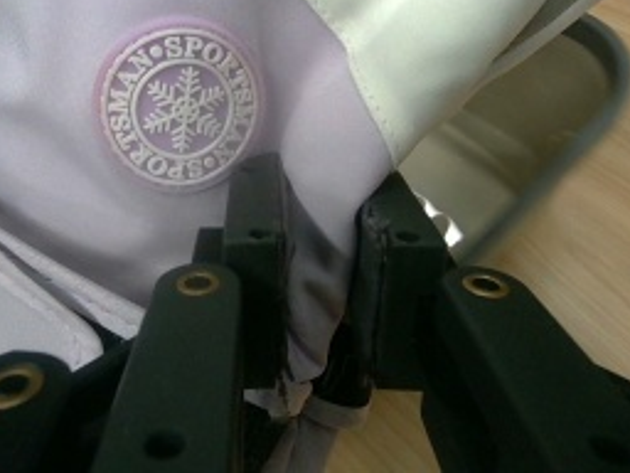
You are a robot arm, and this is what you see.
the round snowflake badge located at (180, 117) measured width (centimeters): 2.7
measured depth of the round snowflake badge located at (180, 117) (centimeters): 9.5
